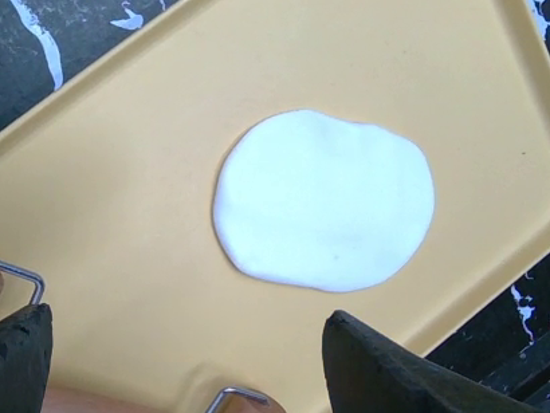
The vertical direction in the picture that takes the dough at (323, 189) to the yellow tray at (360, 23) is up.
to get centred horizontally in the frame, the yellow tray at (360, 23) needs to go left.
